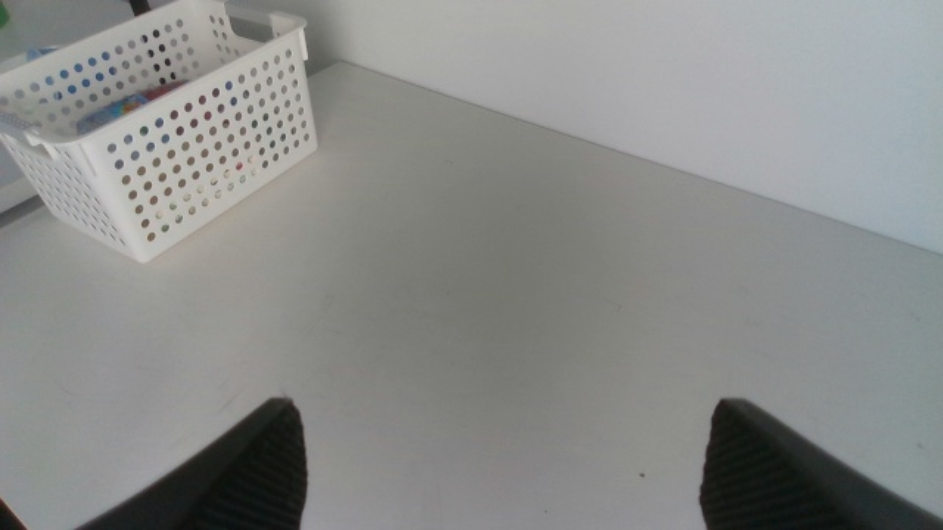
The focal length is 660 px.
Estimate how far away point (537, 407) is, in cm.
47.4
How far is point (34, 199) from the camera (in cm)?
72.4
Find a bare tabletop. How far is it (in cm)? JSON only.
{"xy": [500, 252], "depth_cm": 60.9}
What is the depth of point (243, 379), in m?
0.509
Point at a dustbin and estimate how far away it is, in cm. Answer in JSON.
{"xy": [192, 162], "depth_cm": 61.3}
